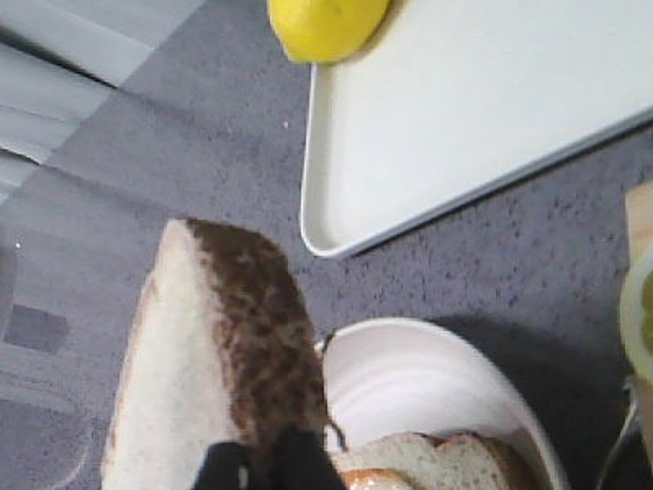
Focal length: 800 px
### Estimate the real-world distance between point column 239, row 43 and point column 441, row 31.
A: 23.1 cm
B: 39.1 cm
A

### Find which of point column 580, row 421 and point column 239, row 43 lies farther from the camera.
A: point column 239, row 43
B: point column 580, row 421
A

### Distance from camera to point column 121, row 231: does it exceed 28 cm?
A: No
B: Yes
B

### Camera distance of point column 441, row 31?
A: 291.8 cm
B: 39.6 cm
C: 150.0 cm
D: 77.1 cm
B

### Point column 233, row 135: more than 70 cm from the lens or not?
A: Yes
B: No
B

